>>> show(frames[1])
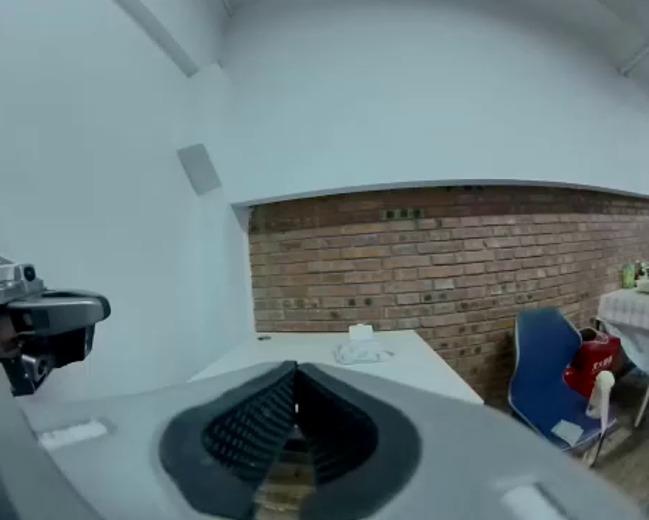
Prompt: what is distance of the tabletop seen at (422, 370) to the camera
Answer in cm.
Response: 62.1 centimeters

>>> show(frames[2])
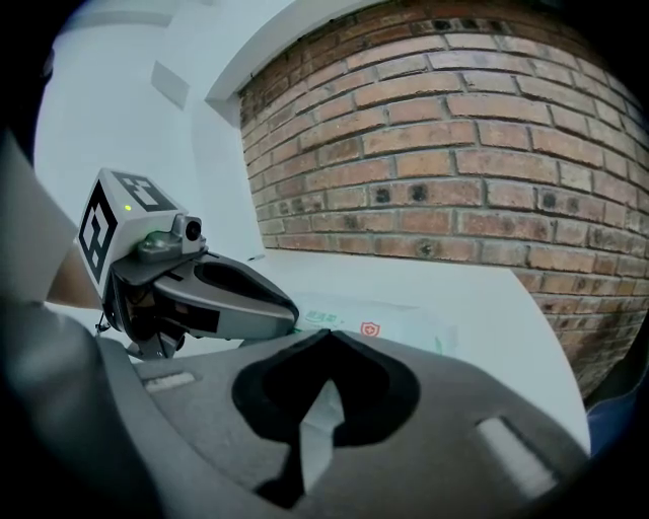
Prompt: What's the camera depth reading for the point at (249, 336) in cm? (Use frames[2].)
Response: 9.8 centimeters

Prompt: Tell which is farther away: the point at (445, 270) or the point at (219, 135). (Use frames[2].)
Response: The point at (219, 135)

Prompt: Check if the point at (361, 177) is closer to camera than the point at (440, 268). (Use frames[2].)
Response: No

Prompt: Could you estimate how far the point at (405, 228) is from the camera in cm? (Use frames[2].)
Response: 32.2 centimeters

